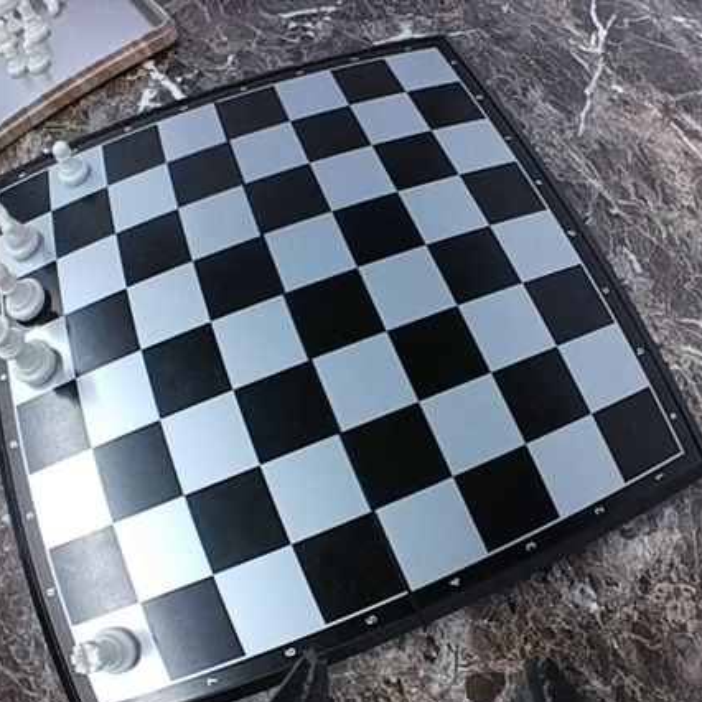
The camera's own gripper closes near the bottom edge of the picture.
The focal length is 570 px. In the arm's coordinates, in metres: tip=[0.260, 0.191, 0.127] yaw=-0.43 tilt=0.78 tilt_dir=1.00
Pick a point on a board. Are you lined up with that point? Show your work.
Board: pixel (360, 386)
Going straight down, the gripper lands at: (388, 632)
Error right in the image ≈ -0.011 m
Error up in the image ≈ 0.092 m
Image right, in the arm's axes = (cos(yaw), sin(yaw)) = (cos(-0.43), sin(-0.43)) = (0.909, -0.417)
Image up, in the arm's axes = (-sin(yaw), cos(yaw)) = (0.417, 0.909)
Move = error right × image right + error up × image up = -0.011 × (0.909, -0.417) + 0.092 × (0.417, 0.909) = (0.028, 0.088) m
Target = tip + move = (0.260, 0.191) + (0.028, 0.088) = (0.288, 0.279) m
Distance to move = √(0.028² + 0.088²) = 0.092 m
Lined up (within 0.02 m)? 0.092 ≥ 0.02, so no
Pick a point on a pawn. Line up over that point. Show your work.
Pawn: pixel (73, 172)
Going straight down, the gripper lands at: (388, 632)
Error right in the image ≈ -0.159 m
Error up in the image ≈ 0.196 m
Image right, in the arm's axes = (cos(yaw), sin(yaw)) = (cos(-0.43), sin(-0.43)) = (0.909, -0.417)
Image up, in the arm's axes = (-sin(yaw), cos(yaw)) = (0.417, 0.909)
Move = error right × image right + error up × image up = -0.159 × (0.909, -0.417) + 0.196 × (0.417, 0.909) = (-0.063, 0.244) m
Target = tip + move = (0.260, 0.191) + (-0.063, 0.244) = (0.197, 0.435) m
Distance to move = √((-0.063)² + 0.244²) = 0.252 m
Lined up before the move (within 0.02 m)? 0.252 ≥ 0.02, so no
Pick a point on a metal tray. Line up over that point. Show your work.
Metal tray: pixel (99, 37)
Going straight down, the gripper lands at: (388, 632)
Error right in the image ≈ -0.204 m
Error up in the image ≈ 0.341 m
Image right, in the arm's axes = (cos(yaw), sin(yaw)) = (cos(-0.43), sin(-0.43)) = (0.909, -0.417)
Image up, in the arm's axes = (-sin(yaw), cos(yaw)) = (0.417, 0.909)
Move = error right × image right + error up × image up = -0.204 × (0.909, -0.417) + 0.341 × (0.417, 0.909) = (-0.043, 0.395) m
Target = tip + move = (0.260, 0.191) + (-0.043, 0.395) = (0.217, 0.586) m
Distance to move = √((-0.043)² + 0.395²) = 0.397 m
Lined up before the move (within 0.02 m)? 0.397 ≥ 0.02, so no
